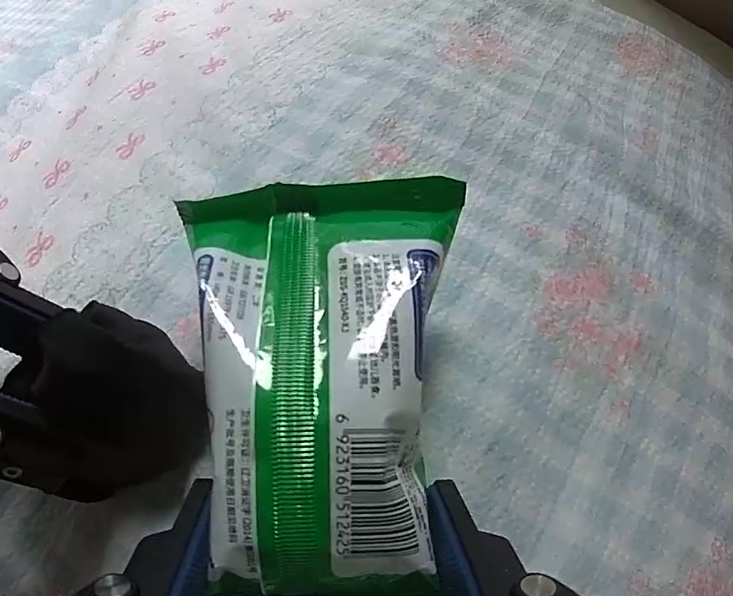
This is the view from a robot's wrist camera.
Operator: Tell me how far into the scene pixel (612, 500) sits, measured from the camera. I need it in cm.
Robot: 12.2
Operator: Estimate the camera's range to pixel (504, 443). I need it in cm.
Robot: 13.1
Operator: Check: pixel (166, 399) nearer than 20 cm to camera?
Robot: yes
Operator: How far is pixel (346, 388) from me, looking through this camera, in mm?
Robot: 100
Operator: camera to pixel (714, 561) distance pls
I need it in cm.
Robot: 11.0
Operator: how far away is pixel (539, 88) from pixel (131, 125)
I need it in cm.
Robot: 19.5
